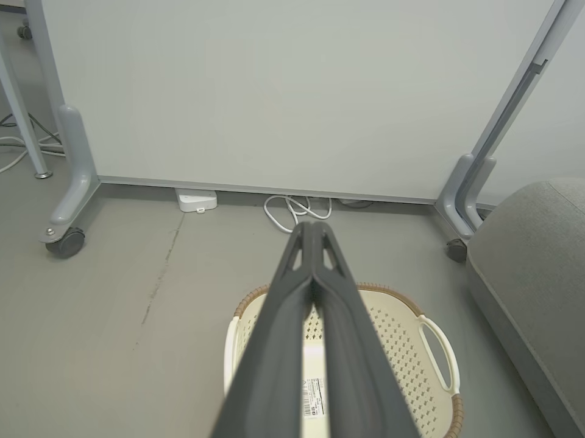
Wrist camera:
Input: Tell me if the spot at pixel (492,220) is beyond 30 centimeters from the camera.
Output: Yes.
Input: What distance separates the basket near (406,353) from the spot at pixel (439,207)? Reply in plain English.
Output: I get 54.2 centimeters.
Input: i need the depth for the spot at pixel (191,254)
Reply in plain English.
Output: Roughly 68.5 centimeters from the viewpoint.
Input: Report the depth value at the spot at pixel (439,207). Reply in plain English.
Output: I'd estimate 86.7 centimeters.
Input: What's the 3D distance the spot at pixel (345,188) to the spot at pixel (493,64)? Reply in plain English.
Output: My estimate is 45.1 centimeters.
Input: Work out how far the spot at pixel (573,355) is from the camera's viewpoint. Reply in plain English.
Output: The spot at pixel (573,355) sits about 38.8 centimeters away.
Input: How far from the camera would you say the basket near (406,353) is? Reply in plain English.
Output: Looks like 46.7 centimeters.
